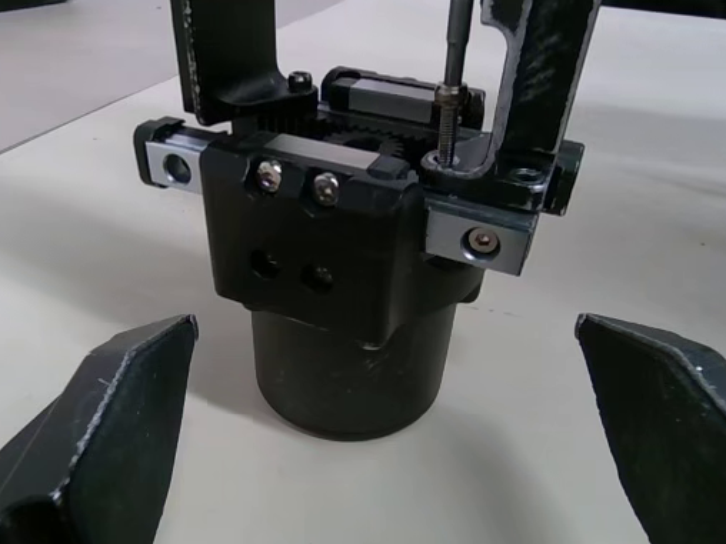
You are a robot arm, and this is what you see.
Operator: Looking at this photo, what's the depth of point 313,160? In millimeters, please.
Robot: 90 mm.
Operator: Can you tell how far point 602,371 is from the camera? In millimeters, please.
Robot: 94 mm.
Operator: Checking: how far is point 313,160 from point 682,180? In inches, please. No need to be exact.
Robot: 8 in.
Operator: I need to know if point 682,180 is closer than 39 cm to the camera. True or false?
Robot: True.
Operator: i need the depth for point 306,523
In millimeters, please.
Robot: 108 mm.
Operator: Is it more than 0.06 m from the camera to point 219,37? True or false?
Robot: True.
